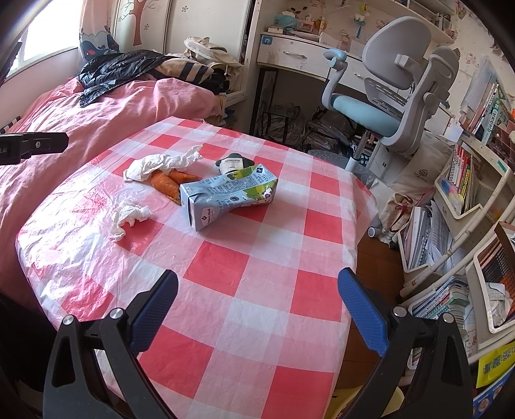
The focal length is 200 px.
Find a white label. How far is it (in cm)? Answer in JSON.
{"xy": [228, 165], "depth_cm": 29.3}
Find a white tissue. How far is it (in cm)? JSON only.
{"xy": [140, 169], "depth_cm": 26.2}
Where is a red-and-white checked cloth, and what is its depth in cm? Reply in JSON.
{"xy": [251, 339], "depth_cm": 15.1}
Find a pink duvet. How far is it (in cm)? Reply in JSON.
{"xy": [136, 105], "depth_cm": 41.1}
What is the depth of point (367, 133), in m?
0.69
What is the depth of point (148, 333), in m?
0.06
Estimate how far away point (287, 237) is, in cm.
24.2
